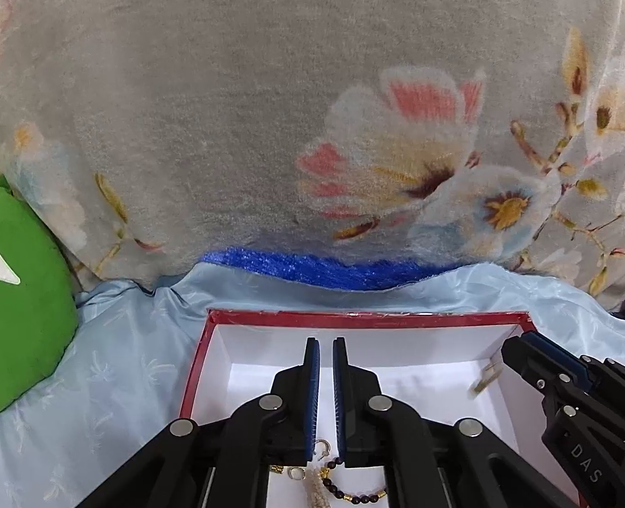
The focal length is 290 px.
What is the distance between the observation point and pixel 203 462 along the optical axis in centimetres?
5.9

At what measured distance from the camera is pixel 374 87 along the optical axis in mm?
214

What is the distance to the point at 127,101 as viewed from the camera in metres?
0.203

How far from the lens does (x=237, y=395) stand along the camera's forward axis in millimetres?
266

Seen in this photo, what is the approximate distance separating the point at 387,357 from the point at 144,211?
1.031ft

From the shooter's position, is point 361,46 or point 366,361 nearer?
point 361,46

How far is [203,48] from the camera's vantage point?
0.183 m

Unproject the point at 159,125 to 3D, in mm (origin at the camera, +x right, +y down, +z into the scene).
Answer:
(-145, -122, 228)

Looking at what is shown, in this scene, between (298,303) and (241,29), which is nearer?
(241,29)

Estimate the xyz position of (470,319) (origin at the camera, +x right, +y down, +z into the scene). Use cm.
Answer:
(15.4, 6.3, 25.1)

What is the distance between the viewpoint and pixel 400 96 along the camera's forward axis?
0.717 ft

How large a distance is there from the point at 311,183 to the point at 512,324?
0.869 ft

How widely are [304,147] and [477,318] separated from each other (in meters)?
0.235

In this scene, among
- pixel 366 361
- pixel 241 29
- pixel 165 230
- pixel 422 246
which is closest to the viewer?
pixel 241 29

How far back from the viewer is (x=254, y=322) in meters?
0.250

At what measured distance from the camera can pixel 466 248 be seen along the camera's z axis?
358 millimetres

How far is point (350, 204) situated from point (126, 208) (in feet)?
0.847

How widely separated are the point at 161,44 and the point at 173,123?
79 mm

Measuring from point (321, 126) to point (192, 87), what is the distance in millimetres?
121

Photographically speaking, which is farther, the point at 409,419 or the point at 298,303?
the point at 298,303

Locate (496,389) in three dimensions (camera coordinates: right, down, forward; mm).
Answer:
(216, 158, 267)

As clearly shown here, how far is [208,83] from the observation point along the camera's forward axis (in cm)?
20.7

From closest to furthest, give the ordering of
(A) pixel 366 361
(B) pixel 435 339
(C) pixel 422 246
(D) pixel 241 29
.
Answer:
(D) pixel 241 29 < (B) pixel 435 339 < (A) pixel 366 361 < (C) pixel 422 246
